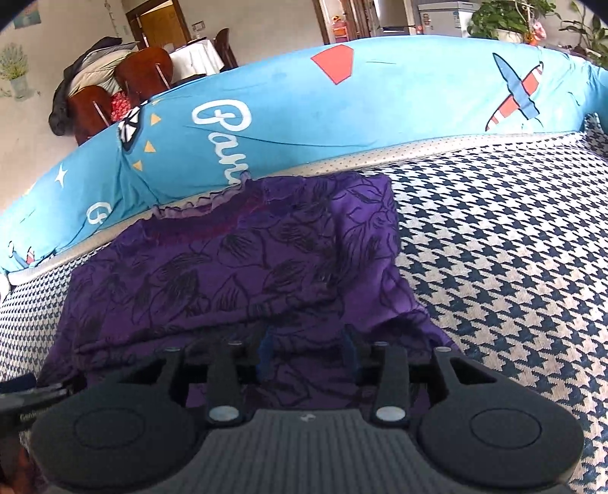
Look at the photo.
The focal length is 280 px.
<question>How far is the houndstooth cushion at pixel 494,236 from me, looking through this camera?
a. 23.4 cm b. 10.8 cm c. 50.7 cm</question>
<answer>a</answer>
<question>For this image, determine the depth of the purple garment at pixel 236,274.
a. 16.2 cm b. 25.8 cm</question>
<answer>b</answer>
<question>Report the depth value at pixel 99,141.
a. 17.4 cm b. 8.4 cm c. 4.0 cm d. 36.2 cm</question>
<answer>d</answer>
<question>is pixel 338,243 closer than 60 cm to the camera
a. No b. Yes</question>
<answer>b</answer>
